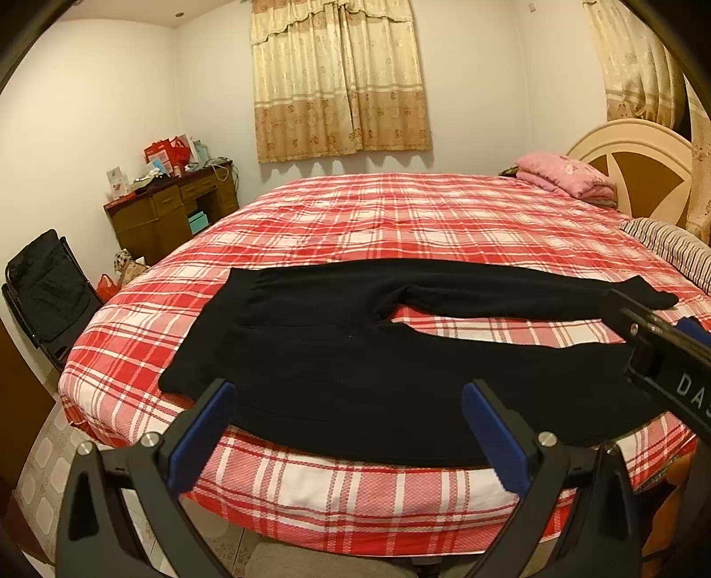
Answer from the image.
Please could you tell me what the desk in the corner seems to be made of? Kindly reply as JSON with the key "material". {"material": "wood"}
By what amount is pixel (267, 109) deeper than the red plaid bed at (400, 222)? 3 feet
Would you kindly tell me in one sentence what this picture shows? The picture shows a bedroom where black pants are laid out on a red and white plaid bed in front of a gripper.
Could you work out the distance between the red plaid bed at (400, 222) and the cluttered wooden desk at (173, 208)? 5 feet
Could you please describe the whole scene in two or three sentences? A pair of black pants is spread out on a large bed with a red and white plaid cover, and gripper jaws with blue pads reach in from the bottom of the view. Behind the bed are white walls, patterned curtains and a cluttered desk in the corner. A pink folded item and a striped pillow lie toward the right side of the bed, and a black folding chair stands on the left.
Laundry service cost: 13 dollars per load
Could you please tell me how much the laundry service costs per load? 13 dollars
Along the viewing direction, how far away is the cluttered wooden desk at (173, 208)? 4 feet
